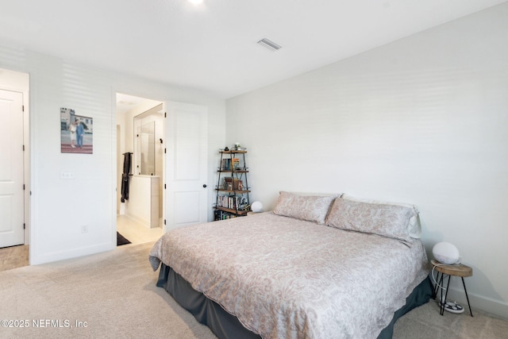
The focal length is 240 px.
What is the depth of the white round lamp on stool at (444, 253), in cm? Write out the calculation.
Edge pixels: (432, 253), (459, 253)
Real span across the line of sight: about 23.4 cm
Span in pixels = 459 - 432 = 27 px
Depth = focal length * real span / span in pixels = 240 * 23.4 / 27 = 208.0 cm
